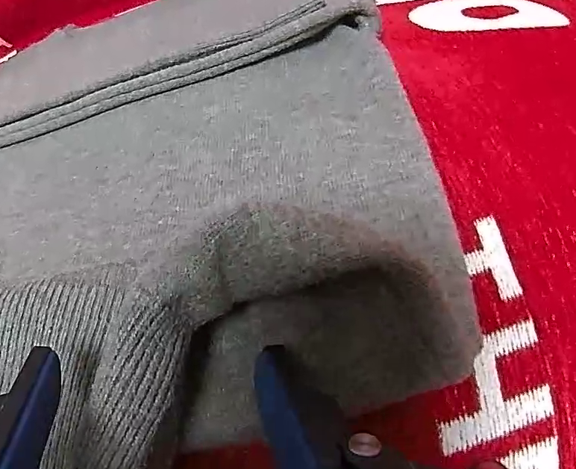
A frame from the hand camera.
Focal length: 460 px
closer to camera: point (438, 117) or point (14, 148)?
point (438, 117)
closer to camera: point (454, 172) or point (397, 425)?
point (397, 425)
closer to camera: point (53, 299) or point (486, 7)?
point (53, 299)
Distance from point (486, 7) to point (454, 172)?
6.8 in
